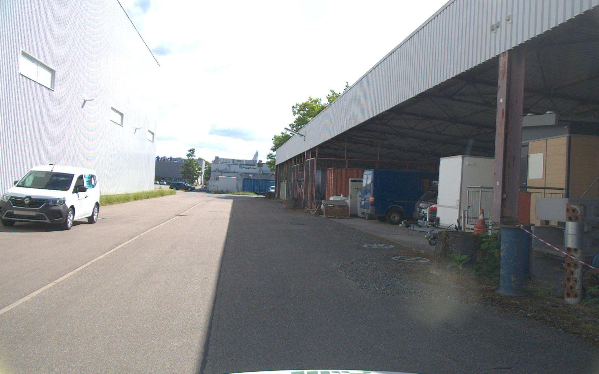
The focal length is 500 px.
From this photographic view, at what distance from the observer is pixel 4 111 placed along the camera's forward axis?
20.7 metres

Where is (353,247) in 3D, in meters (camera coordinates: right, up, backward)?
(1.28, -1.57, -13.09)

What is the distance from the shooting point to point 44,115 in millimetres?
24955

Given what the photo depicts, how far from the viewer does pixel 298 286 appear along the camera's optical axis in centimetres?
773

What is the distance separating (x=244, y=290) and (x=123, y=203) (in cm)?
2628

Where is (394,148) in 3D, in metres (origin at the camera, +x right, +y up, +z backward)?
(7.14, 2.68, -40.05)

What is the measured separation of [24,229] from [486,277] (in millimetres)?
12404

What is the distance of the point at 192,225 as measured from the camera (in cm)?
1924

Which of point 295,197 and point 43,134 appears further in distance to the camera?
point 295,197

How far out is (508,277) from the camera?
24.3ft

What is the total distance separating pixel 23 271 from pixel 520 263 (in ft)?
26.1

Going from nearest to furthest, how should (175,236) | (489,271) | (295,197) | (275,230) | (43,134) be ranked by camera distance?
(489,271), (175,236), (275,230), (43,134), (295,197)

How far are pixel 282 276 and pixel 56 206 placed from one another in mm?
8595

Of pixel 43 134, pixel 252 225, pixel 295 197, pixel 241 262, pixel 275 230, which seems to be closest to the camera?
pixel 241 262

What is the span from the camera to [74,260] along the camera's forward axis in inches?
394

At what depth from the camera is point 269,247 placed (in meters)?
12.6

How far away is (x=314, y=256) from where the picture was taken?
1106cm

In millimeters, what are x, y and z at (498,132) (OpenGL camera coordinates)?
(3572, 899, -9272)

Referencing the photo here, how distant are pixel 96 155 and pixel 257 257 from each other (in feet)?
90.3

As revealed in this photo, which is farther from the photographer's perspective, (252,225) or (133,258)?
(252,225)

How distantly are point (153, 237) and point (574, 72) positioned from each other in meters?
13.4

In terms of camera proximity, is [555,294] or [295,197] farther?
[295,197]

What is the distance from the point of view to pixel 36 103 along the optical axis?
23.9 meters
